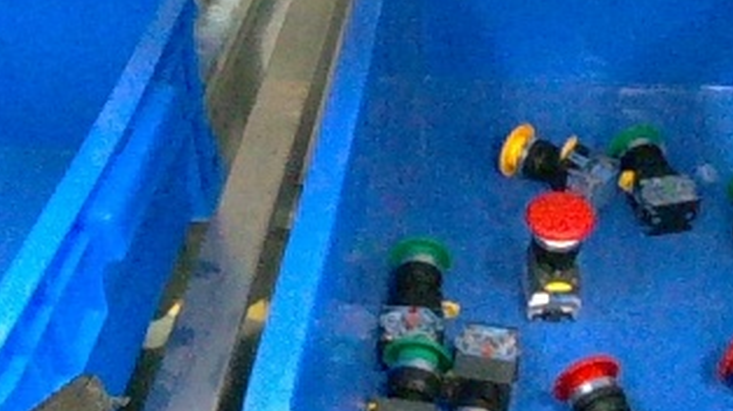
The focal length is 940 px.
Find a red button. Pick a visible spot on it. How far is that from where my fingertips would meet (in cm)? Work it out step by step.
Where the fingertips would meet: pixel (477, 403), depth ≈ 10.2 cm
Red button: pixel (561, 218), depth ≈ 57.7 cm
Ahead = object depth − fingertip depth = 57.7 − 10.2 = 47.5 cm
Right of the fingertips ≈ 9.3 cm
Down from the fingertips ≈ -1.5 cm
Distance = √(ahead² + right² + down²) = √(47.5² + 9.3² + (-1.5)²) = 48.4 cm
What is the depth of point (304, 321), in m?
0.359
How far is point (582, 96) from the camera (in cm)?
74.3
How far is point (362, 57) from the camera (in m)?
0.503
